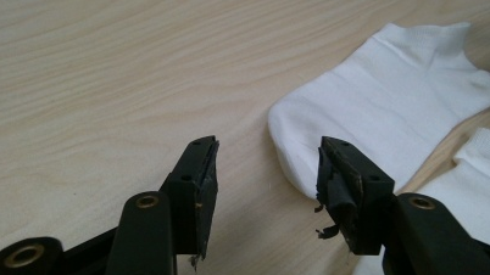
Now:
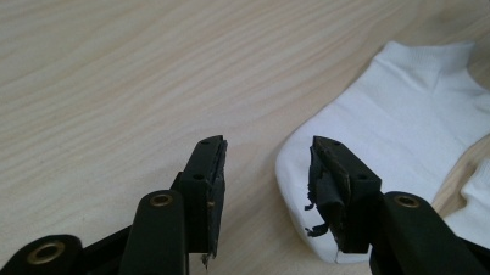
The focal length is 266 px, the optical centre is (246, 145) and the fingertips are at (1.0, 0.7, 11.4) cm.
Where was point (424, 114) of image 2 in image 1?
[419, 87]
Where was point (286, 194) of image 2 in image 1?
[278, 144]
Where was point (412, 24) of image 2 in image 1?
[411, 14]
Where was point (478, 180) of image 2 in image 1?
[471, 147]
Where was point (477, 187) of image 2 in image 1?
[470, 155]
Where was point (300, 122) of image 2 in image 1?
[297, 84]
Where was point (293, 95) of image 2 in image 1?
[291, 63]
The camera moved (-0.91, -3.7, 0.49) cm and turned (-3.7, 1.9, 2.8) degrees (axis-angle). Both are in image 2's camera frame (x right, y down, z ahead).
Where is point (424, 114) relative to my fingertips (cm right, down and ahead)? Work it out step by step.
Match in image 1: (419, 87)
Lens distortion: small
With the camera's turn undone = (419, 87) rotated by (3.7, -1.9, -2.8) degrees = (406, 62)
Shift in y = 62 - 114 = -52 px
Pixels from centre = 62 - 145 = -83 px
Depth = (focal length × move down - pixels from centre × move ahead) / shift = (266 × (-3.7) - (-83) × 0.49) / (-52) = (-984.2 - (-40.67)) / (-52) = -943.53 / (-52) = 18.1 cm
Right of the camera ≈ 12.3 cm
Down from the camera ≈ -2.1 cm
From the fingertips = (right, down, depth) - fingertips = (12.3, -2.1, 18.1) - (1.0, 0.7, 11.4) = (11.3, -2.8, 6.7) cm
Is that point where the fingertips would close? no
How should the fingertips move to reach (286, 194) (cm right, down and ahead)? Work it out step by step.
Match in image 1: (278, 144)
Lens distortion: small
With the camera's turn undone = (278, 144) rotated by (3.7, -1.9, -2.8) degrees = (269, 125)
Shift in y = 125 - 194 = -69 px
Pixels from centre = 125 - 145 = -20 px
Depth = (focal length × move down - pixels from centre × move ahead) / shift = (266 × (-3.7) - (-20) × 0.49) / (-69) = (-984.2 - (-9.8)) / (-69) = -974.4 / (-69) = 14.1 cm
Right of the camera = (x - centre x) × depth / focal length = (286 - 246) × 14.1 / 266 = 2.1 cm
Down from the camera = (y - centre y) × depth / focal length = (194 - 145) × 14.1 / 266 = 2.6 cm
From the fingertips = (right, down, depth) - fingertips = (2.1, 2.6, 14.1) - (1.0, 0.7, 11.4) = (1.1, 1.9, 2.7) cm
Is that point where the fingertips would close? no
